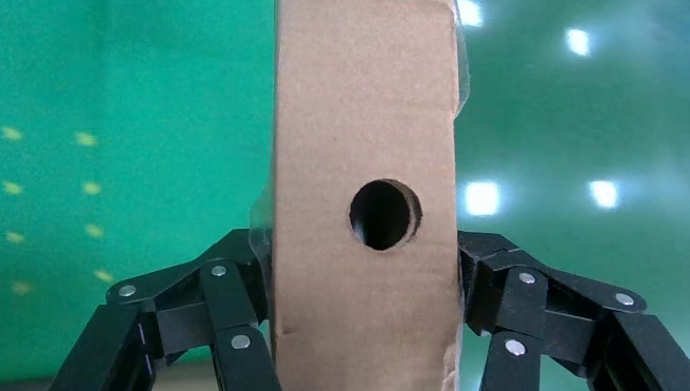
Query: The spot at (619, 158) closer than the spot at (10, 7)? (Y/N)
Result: N
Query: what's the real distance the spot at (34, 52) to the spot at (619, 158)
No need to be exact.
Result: 89 cm
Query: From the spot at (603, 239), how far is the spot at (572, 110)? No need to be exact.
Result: 23 cm
